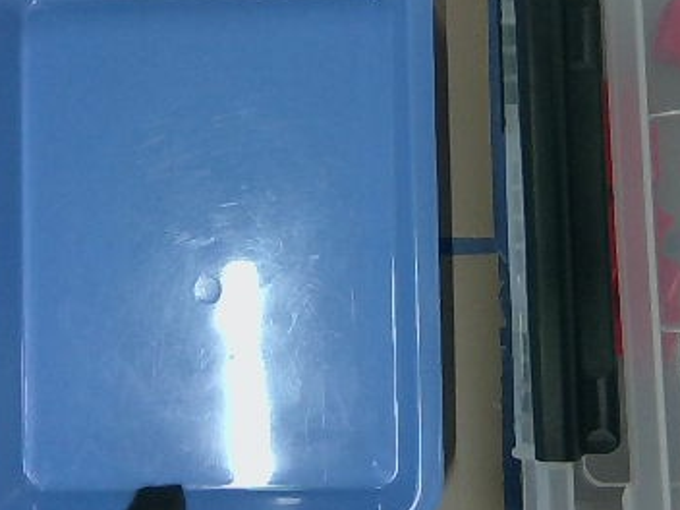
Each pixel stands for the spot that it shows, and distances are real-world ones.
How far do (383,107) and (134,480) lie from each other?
0.26m

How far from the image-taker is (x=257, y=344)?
0.53 m

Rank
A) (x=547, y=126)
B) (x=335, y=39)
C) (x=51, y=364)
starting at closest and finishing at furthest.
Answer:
(x=547, y=126) < (x=335, y=39) < (x=51, y=364)

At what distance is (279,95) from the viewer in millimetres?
517

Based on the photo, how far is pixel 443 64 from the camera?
20.01 inches

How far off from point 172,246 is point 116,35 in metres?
0.13

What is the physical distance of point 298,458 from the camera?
0.54m

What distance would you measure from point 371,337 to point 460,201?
9.3 centimetres

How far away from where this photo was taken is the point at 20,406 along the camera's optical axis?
54.6cm

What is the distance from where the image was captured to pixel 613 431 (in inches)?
13.34

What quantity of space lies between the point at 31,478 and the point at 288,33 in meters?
0.30

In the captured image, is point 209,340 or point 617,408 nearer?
point 617,408

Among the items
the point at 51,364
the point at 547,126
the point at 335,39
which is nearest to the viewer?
the point at 547,126

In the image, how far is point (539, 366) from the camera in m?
0.34

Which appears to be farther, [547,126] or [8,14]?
[8,14]

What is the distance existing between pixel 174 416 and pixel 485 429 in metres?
0.18

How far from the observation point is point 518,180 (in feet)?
1.14

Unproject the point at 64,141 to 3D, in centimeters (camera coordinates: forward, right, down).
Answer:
(53.3, -16.0, -6.6)

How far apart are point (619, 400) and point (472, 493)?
0.21m

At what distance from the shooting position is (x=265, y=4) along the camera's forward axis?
51.3cm

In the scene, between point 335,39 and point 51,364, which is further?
point 51,364

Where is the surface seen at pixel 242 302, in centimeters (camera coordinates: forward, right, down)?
(53.0, -5.6, 2.7)

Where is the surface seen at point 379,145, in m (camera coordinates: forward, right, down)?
(0.514, 0.023, -0.062)
